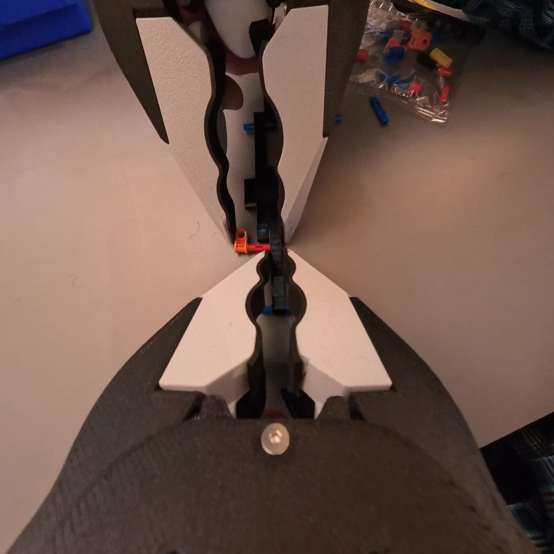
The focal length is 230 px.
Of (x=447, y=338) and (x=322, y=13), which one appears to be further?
(x=447, y=338)

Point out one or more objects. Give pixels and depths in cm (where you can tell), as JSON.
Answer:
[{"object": "black Lego beam assembly", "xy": [277, 287], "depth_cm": 14.2}, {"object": "blue box", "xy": [39, 27], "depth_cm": 19.3}, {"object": "orange connector", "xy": [240, 242], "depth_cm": 15.1}, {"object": "red axle", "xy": [260, 246]}, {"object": "loose blue pin", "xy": [379, 110], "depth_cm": 16.9}]

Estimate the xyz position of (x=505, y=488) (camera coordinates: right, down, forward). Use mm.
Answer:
(131, 121, 134)

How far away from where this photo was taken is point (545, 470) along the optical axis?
113 millimetres

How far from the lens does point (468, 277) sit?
14.2 cm

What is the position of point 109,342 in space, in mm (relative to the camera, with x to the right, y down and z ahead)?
(-106, 42, 148)

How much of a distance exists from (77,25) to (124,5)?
0.207 m

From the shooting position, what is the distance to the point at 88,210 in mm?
170

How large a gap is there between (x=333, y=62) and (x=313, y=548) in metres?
0.136

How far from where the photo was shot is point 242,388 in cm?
7.2

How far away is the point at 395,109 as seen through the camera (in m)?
0.173

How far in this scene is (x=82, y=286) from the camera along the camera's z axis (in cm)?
15.7

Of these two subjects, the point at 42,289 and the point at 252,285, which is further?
the point at 42,289

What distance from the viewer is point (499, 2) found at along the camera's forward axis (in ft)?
0.525

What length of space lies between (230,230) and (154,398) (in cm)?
10.1

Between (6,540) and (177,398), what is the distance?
0.582 feet

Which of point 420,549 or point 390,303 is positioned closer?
point 420,549

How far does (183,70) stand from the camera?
0.093 meters
